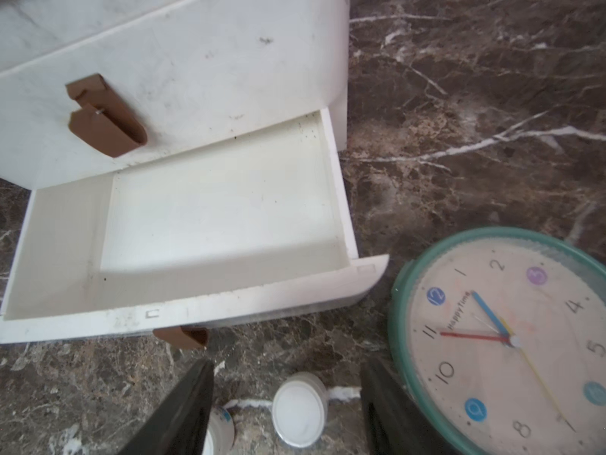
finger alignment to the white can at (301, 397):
1 cm to the right, 7 cm down
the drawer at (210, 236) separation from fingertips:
16 cm
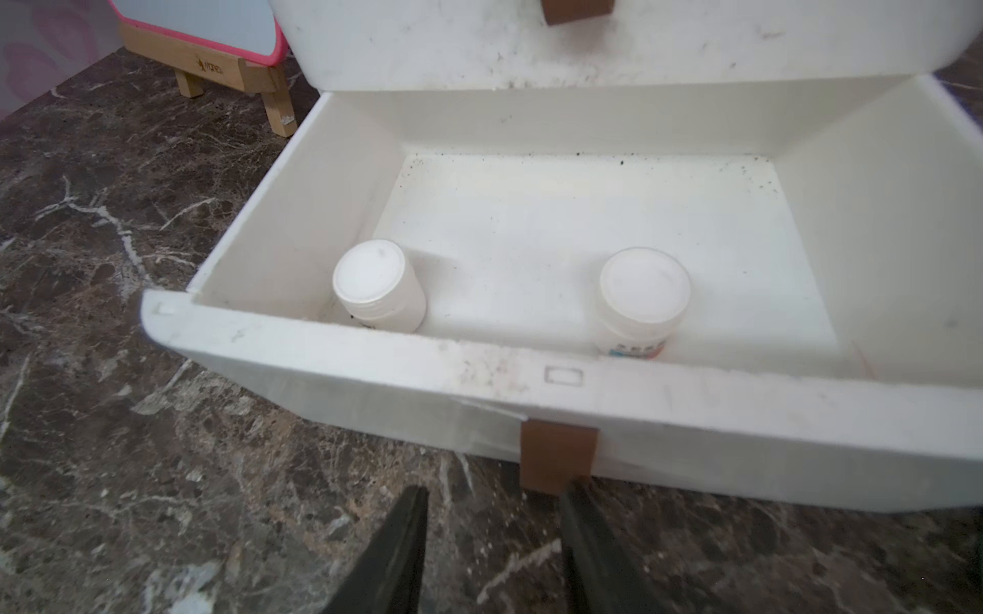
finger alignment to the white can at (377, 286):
5 cm to the left, 3 cm up
